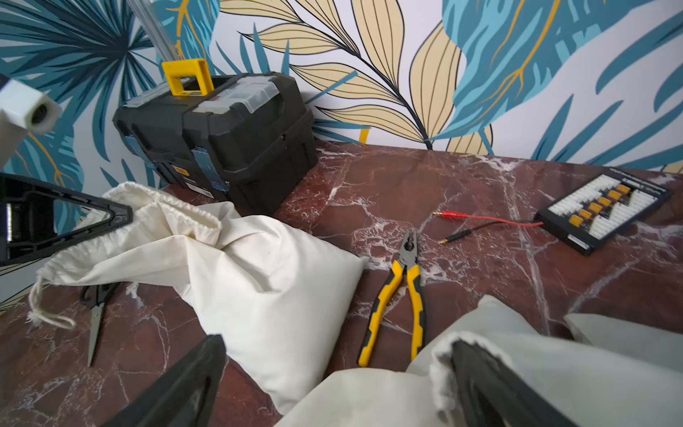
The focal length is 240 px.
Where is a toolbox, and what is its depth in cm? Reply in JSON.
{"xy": [228, 143], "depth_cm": 35.0}
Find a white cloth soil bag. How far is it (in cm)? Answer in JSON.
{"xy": [266, 282], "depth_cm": 25.0}
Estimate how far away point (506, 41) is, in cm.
34.6
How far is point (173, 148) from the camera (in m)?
0.44
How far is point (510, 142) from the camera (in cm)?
42.8
